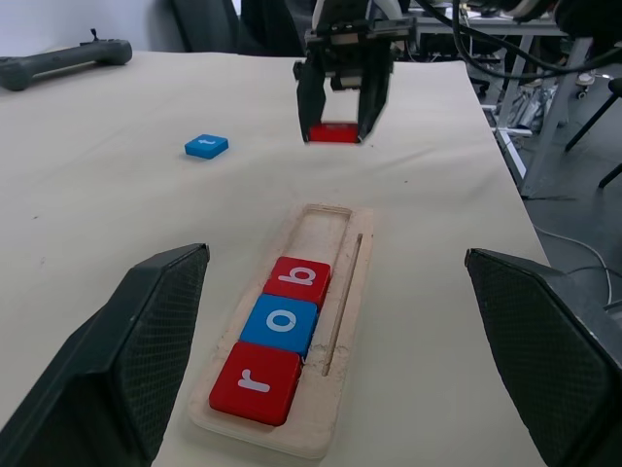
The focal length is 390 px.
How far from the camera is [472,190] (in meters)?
0.287

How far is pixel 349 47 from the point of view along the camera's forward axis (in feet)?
0.848

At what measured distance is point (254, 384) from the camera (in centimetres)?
14.1

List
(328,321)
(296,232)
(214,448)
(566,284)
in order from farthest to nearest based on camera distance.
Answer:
(296,232), (328,321), (214,448), (566,284)

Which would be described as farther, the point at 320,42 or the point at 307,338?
the point at 320,42

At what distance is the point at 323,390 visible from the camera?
0.477ft

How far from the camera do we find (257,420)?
0.436ft

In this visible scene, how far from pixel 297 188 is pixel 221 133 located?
14.6 centimetres

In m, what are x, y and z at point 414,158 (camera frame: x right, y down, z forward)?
(0.082, -0.063, 0.309)

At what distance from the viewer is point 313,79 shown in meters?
0.273

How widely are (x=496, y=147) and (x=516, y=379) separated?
1.027 feet

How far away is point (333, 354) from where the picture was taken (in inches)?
6.24

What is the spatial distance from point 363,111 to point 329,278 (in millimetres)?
126

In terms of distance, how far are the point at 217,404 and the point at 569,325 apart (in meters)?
0.114

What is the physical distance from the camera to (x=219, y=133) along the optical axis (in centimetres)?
38.2

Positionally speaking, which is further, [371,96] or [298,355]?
[371,96]

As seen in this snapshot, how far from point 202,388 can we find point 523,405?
11.2cm

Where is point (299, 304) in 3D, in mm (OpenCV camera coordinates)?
(-6, 31, 177)

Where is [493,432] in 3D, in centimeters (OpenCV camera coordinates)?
(5.6, 6.1, 11.7)

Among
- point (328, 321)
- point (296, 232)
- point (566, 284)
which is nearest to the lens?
point (566, 284)

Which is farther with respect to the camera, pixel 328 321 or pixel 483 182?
pixel 483 182

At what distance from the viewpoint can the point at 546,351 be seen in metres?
0.068
